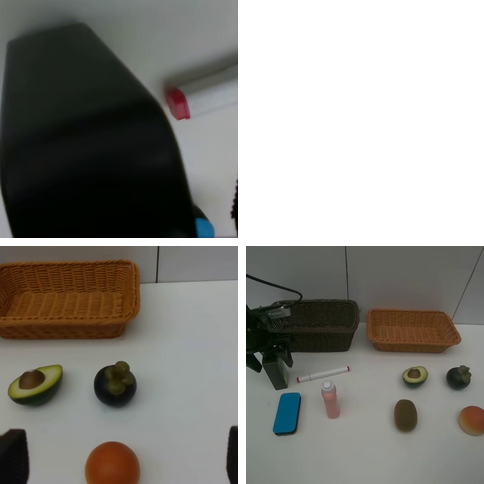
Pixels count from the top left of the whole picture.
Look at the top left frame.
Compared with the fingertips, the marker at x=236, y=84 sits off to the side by 5.9 cm to the right.
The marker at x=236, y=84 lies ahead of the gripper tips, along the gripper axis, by 5.8 cm.
